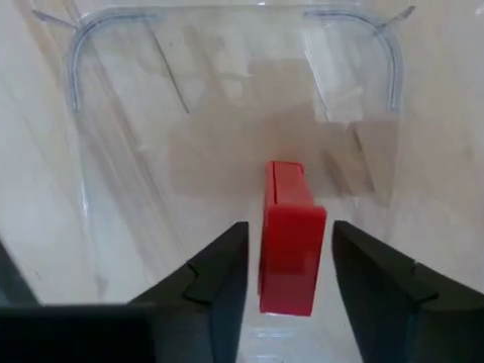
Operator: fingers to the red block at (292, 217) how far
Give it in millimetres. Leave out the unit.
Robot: 20
